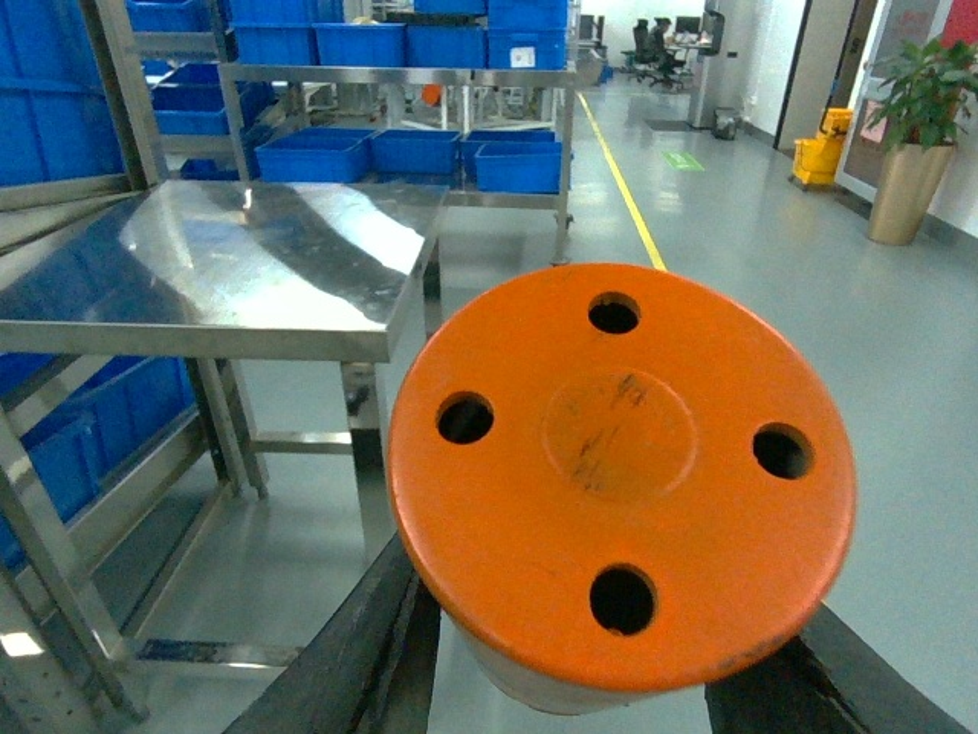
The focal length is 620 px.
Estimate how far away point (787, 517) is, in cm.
6.4
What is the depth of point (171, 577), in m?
1.247
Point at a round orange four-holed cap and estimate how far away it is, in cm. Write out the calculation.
Location: (622, 473)
Edge pixels: (421, 355), (818, 603)
Apparent size = √((818 - 421)² + (603 - 355)²) = 468 px
Real size ≈ 4.9 cm
Distance = focal length × real size / apparent size = 620 × 4.9 / 468 = 6.5 cm
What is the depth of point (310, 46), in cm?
249.1
